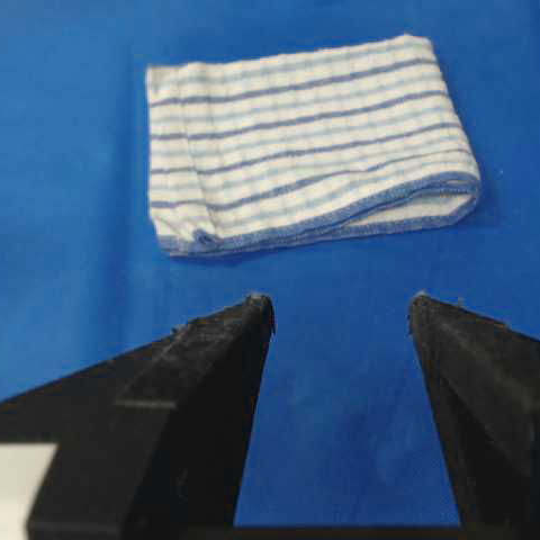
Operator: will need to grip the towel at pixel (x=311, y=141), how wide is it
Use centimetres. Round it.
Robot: ~18 centimetres
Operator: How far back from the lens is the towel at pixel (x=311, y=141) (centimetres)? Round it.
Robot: ~43 centimetres
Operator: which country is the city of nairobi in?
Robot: kenya
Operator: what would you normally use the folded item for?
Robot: drying or wiping things
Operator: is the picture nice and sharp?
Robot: not really, it's a bit soft and grainy.
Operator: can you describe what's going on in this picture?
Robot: a folded cloth with stripes and checks in white and blue is lying on a plain blue surface. two dark gripper fingers reach in from the bottom left and right, open and not holding anything. there's also a bit of something pale in the bottom left corner.
